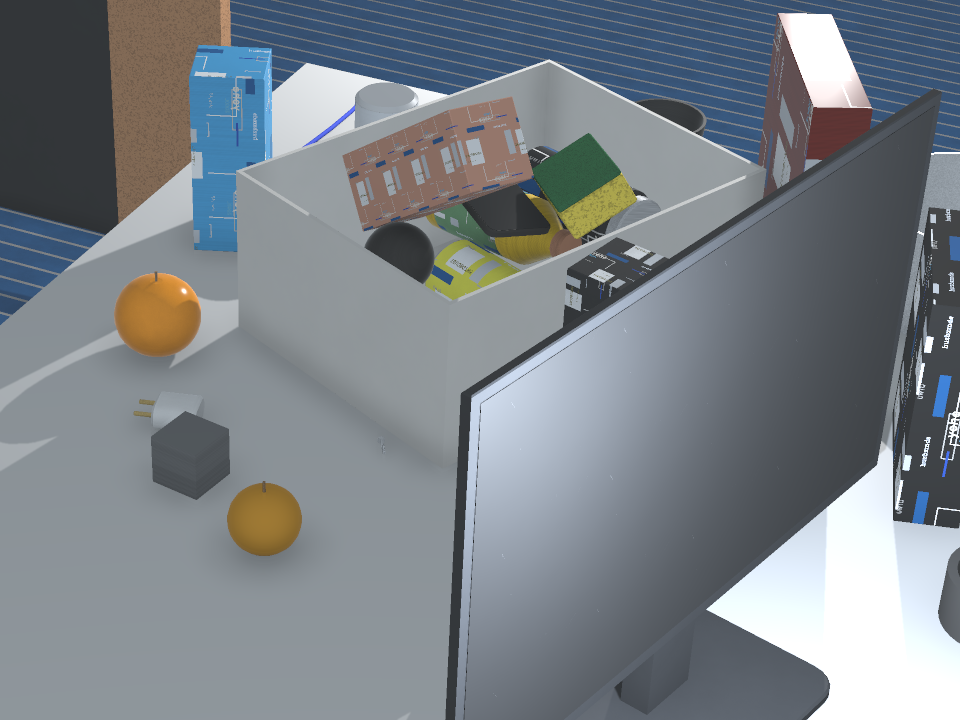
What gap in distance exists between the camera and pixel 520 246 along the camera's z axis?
2111mm

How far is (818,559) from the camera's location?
73.73 inches

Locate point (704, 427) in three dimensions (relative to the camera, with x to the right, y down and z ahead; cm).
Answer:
(15.7, 4.7, 154.8)

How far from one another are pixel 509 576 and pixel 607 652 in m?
0.19

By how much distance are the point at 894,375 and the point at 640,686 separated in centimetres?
57.1

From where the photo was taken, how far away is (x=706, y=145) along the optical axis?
2.14 m

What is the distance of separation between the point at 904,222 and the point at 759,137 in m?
2.71

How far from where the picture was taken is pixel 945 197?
2289mm

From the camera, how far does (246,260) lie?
2088 millimetres

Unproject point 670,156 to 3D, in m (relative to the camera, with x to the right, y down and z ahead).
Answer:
(0.188, -0.201, 2.185)

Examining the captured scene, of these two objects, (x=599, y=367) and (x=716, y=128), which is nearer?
(x=599, y=367)

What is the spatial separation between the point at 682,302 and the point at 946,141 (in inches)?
120.97

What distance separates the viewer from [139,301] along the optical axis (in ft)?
6.71

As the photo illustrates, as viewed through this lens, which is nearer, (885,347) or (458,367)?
(885,347)

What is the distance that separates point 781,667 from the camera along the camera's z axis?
1.74 metres

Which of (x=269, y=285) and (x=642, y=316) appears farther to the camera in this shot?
(x=269, y=285)

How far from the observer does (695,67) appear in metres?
4.63
